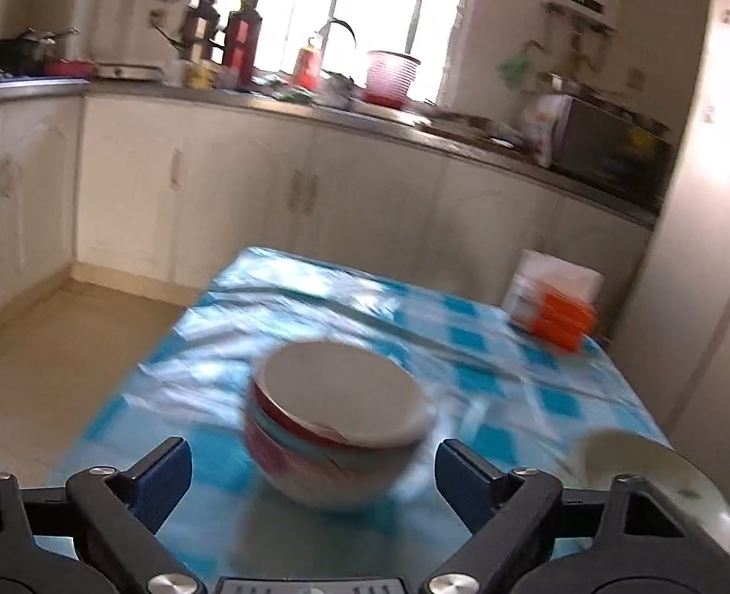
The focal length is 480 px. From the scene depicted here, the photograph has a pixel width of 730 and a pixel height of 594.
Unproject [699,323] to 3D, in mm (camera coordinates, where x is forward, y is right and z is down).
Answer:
(778, 655, 38)

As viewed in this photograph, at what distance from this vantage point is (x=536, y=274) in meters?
0.637

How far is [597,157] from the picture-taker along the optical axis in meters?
1.394

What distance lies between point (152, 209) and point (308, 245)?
1.632 ft

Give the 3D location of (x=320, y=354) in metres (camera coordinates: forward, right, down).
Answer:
(0.295, -0.027, 0.035)

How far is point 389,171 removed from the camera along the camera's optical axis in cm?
129.6

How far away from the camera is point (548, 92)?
61.96 inches

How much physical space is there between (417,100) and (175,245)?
98.2cm

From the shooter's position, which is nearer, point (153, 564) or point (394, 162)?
point (153, 564)

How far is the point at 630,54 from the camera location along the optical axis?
4.985 ft

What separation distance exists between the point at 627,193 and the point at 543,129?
13.90 inches

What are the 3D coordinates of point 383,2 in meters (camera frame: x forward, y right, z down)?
(1.617, 0.093, -1.133)

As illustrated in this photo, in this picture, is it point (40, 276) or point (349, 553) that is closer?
point (349, 553)

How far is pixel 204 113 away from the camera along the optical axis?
1.252m

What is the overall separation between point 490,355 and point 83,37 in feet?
5.867

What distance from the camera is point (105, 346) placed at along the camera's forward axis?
1.201 m

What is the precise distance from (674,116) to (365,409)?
6.636ft

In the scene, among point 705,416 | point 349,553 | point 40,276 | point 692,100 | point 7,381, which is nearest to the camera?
point 349,553

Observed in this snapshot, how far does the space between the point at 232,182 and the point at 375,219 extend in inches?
16.62

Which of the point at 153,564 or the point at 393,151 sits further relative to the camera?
the point at 393,151

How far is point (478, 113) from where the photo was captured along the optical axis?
5.400 feet

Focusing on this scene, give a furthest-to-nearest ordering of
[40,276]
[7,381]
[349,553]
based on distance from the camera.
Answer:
[40,276] > [7,381] > [349,553]

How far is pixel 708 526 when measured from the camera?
0.857 feet
